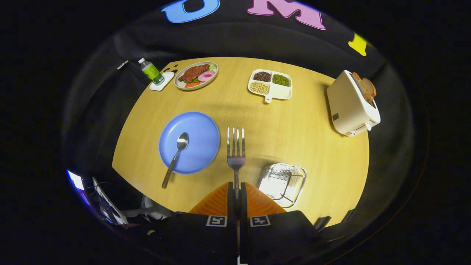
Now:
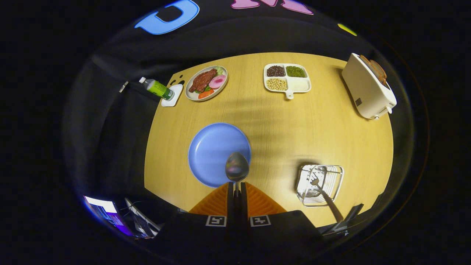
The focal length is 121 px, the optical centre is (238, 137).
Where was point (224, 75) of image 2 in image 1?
[214, 71]
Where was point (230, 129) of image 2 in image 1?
[205, 119]
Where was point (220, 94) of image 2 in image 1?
[205, 87]
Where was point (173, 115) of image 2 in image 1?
[157, 99]
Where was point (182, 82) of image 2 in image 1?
[175, 71]
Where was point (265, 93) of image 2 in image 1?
[246, 94]
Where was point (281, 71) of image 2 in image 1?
[267, 77]
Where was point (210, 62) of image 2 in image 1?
[206, 58]
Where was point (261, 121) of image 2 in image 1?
[236, 118]
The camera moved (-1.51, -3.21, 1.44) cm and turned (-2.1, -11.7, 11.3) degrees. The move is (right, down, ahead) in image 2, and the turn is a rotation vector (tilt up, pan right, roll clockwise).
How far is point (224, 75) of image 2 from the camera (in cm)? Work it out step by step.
Same point in image 1: (214, 71)
Lens distortion: too large to triangulate
Depth by eye ≈ 44.8 cm
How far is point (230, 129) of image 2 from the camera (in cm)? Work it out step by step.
Same point in image 1: (205, 119)
Lens distortion: small
With the camera's turn undone = (205, 119) rotated by (2.1, 11.7, -11.3) degrees = (227, 119)
Disparity in y = 119 − 129 = -10 px
Pixels from centre = 119 − 137 = -18 px
Depth = (focal length × move down − pixels from centre × move ahead) ÷ disparity = (121 × (-3.21) − (-18) × 1.44) ÷ (-10) = (-388.41 − (-25.92)) ÷ (-10) = -362.49 ÷ (-10) = 36.2 cm
